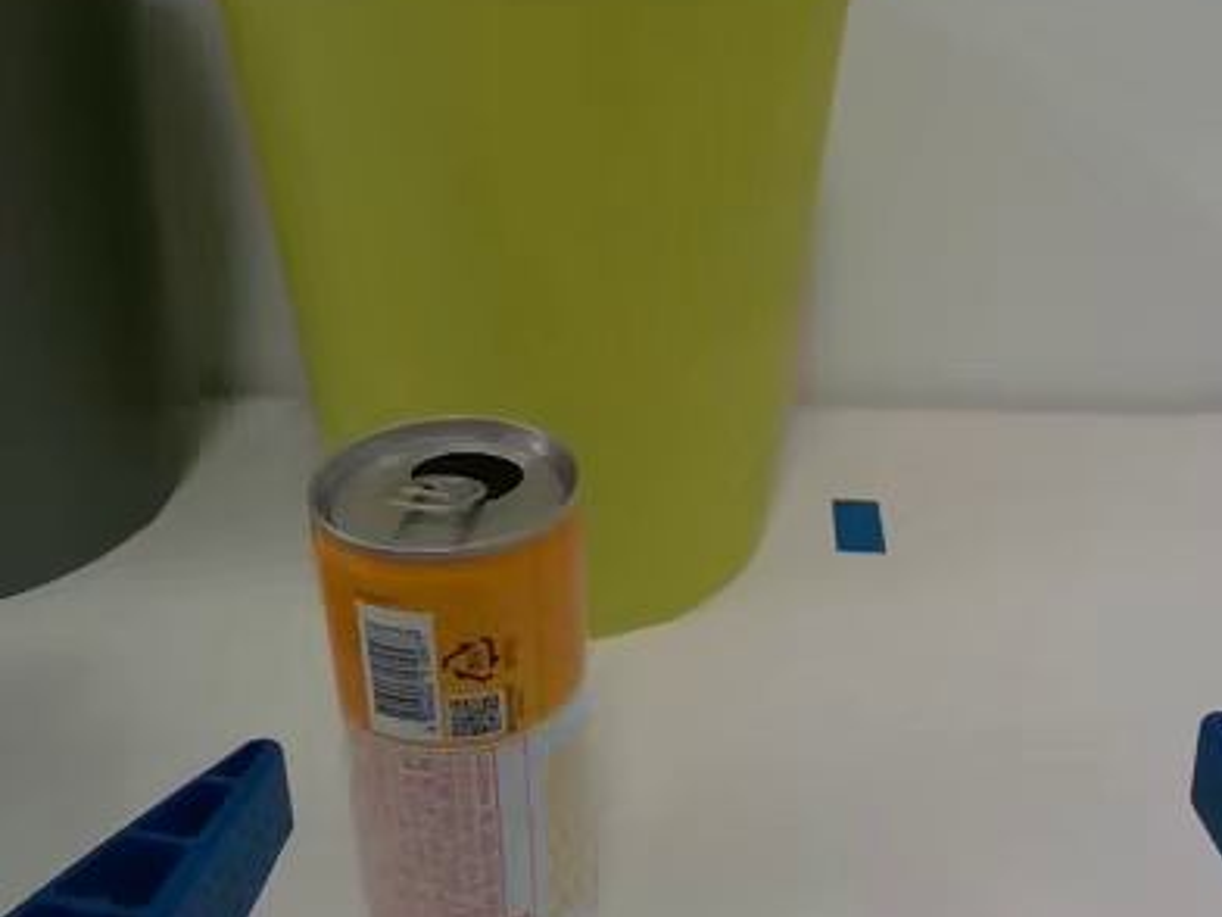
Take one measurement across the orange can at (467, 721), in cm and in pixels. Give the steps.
True size ≈ 4.6 cm
Opposite edges: (348, 727), (582, 716)
Apparent size = sqrt((582 - 348)^2 + (727 - 716)^2) = 234 px
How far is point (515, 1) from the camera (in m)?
0.297
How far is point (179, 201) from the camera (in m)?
0.509
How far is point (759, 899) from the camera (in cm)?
31.8
